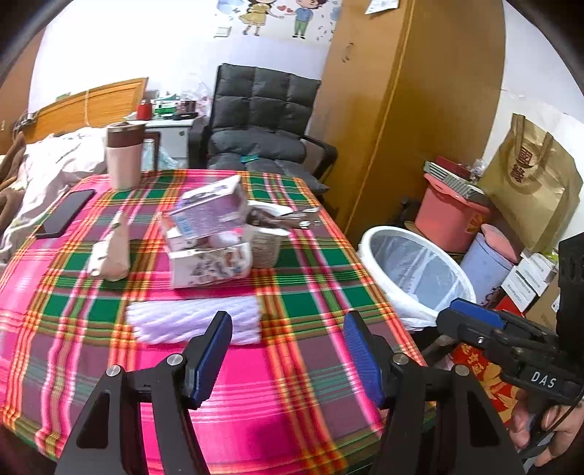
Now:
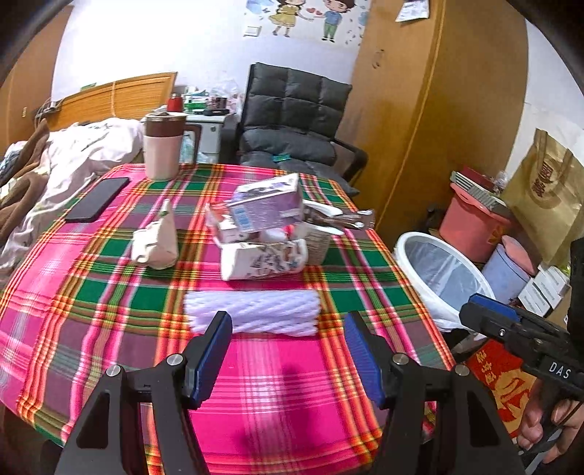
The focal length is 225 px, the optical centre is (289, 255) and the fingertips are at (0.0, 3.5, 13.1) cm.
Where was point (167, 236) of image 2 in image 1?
[118, 249]
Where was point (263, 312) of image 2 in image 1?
[202, 321]
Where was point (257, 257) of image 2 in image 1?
[196, 264]
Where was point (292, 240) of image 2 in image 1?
[237, 244]
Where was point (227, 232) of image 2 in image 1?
[174, 240]
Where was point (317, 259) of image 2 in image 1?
[266, 262]
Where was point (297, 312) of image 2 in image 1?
[235, 320]
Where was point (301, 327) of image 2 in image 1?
[242, 335]
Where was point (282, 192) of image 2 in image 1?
[218, 196]
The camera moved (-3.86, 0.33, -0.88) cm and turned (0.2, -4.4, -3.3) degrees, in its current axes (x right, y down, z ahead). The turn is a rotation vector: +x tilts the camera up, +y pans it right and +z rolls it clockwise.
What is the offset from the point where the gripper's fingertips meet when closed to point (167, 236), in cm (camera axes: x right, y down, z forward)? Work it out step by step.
Match in image 1: (118, 249)
Lens distortion: too large to triangulate
Depth ≈ 20.8 cm
Right of the camera ≈ -12.6 cm
Down from the camera ≈ -2.0 cm
From the fingertips = (right, down, depth) - fingertips = (-12.6, -2.0, 20.8) - (0.0, 3.5, 13.1) = (-12.6, -5.5, 7.7) cm
Would the fingertips close on that exact spot? no
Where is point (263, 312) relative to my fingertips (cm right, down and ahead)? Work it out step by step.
Match in image 1: (202, 321)
Lens distortion: too large to triangulate
Depth ≈ 17.4 cm
Right of the camera = (x - centre x) · depth / focal length = (263 - 289) · 17.4 / 225 = -2.0 cm
Down from the camera = (y - centre y) · depth / focal length = (312 - 255) · 17.4 / 225 = 4.4 cm
From the fingertips = (right, down, depth) - fingertips = (-2.0, 4.4, 17.4) - (0.0, 3.5, 13.1) = (-2.0, 0.9, 4.3) cm
Would the fingertips close on that exact spot? no
